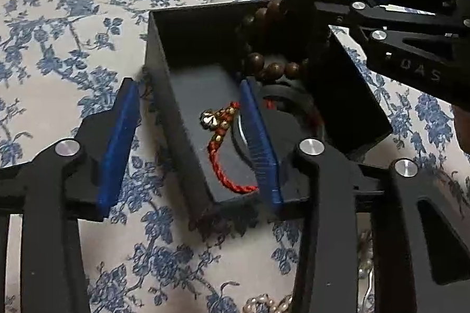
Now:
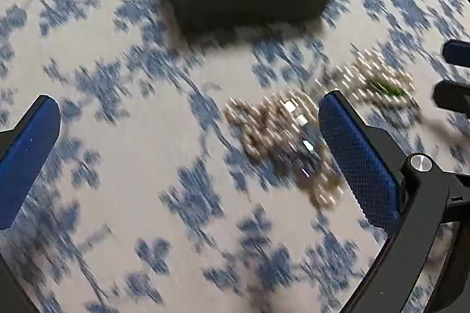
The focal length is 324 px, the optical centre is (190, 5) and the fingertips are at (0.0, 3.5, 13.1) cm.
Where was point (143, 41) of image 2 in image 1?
[147, 237]
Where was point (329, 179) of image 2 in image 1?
out of view
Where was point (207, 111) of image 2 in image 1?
[226, 312]
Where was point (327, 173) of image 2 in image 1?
out of view
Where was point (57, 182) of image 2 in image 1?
out of view
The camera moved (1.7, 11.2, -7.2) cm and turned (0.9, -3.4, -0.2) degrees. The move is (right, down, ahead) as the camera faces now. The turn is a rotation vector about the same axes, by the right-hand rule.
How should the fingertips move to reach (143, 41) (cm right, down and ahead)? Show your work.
Match in image 1: (147, 237)
Lens distortion: too large to triangulate
Depth ≈ 22.3 cm
Right of the camera = (x - centre x) * depth / focal length = (143 - 190) * 22.3 / 324 = -3.2 cm
Down from the camera = (y - centre y) * depth / focal length = (41 - 5) * 22.3 / 324 = 2.5 cm
Offset = (right, down, depth) - fingertips = (-3.2, 2.5, 22.3) - (0.0, 3.5, 13.1) = (-3.2, -1.0, 9.2) cm
Would closing now pinch that exact spot? no
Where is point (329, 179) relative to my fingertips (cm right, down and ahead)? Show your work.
Match in image 1: out of view, so can't triangulate
Depth ≈ 15.0 cm
Right of the camera ≈ 7.8 cm
Down from the camera ≈ 9.8 cm
Offset = (right, down, depth) - fingertips = (7.8, 9.8, 15.0) - (0.0, 3.5, 13.1) = (7.8, 6.3, 1.9) cm
Would closing now pinch that exact spot? no
